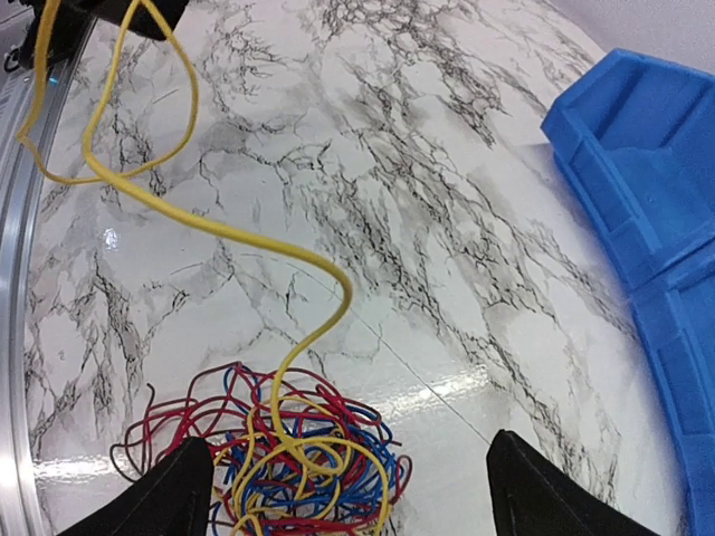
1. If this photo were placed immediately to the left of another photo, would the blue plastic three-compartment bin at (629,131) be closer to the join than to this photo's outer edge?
Yes.
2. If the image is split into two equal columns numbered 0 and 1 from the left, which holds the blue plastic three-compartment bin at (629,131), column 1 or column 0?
Column 1.
